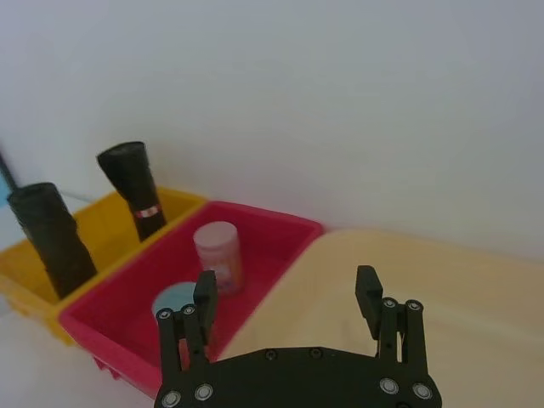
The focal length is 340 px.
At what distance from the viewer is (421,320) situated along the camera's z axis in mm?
139

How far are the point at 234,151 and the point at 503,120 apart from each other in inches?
11.26

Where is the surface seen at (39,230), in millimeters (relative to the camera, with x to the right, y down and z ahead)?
(-241, 27, 340)

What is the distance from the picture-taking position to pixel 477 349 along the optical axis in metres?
0.310

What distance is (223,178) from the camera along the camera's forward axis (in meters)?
0.461

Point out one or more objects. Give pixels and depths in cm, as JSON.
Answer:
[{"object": "garbage bag", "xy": [137, 182], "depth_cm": 42.5}]

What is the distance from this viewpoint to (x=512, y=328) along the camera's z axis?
31.6 centimetres

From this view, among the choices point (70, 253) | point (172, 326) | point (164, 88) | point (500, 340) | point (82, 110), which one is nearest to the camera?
point (172, 326)

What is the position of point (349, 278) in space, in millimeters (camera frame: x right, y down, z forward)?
(89, 87, 389)

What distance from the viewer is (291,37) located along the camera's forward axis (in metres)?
0.322

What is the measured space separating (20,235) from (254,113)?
1.562 ft

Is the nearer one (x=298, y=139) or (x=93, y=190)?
(x=298, y=139)

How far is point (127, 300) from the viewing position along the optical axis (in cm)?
36.7

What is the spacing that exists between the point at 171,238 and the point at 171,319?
28.2 cm

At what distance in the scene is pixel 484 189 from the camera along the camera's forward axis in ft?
0.984

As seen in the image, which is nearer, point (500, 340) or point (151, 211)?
point (500, 340)

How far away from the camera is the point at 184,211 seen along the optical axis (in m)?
0.503

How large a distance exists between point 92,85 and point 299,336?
1.522 ft
